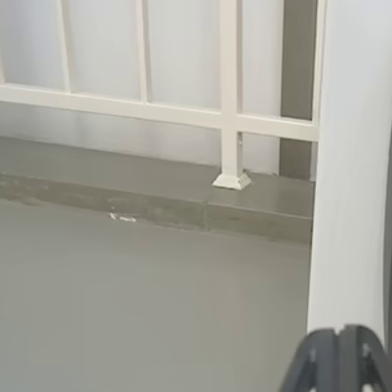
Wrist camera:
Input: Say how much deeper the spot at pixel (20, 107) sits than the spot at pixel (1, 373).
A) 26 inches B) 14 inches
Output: A) 26 inches
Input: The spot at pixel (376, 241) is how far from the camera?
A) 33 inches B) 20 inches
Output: B) 20 inches
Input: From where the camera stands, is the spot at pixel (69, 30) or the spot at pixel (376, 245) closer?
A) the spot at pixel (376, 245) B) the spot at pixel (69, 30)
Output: A) the spot at pixel (376, 245)
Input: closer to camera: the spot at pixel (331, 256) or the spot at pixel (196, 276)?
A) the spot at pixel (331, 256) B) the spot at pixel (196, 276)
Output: A) the spot at pixel (331, 256)
